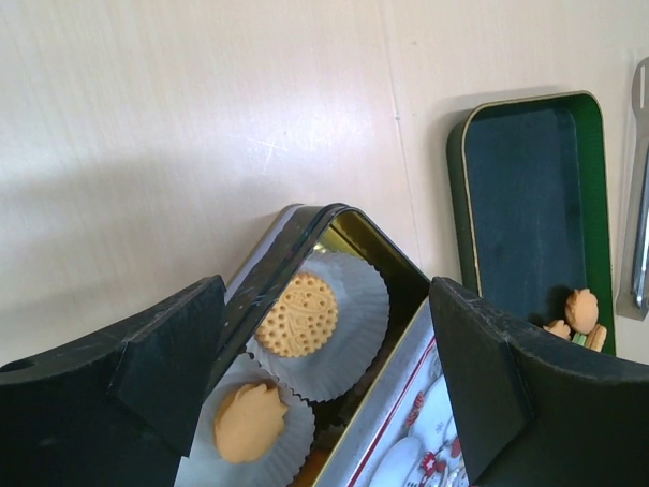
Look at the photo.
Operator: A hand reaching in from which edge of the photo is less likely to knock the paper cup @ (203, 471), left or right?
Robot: right
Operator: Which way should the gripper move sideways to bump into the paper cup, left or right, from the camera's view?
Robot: left
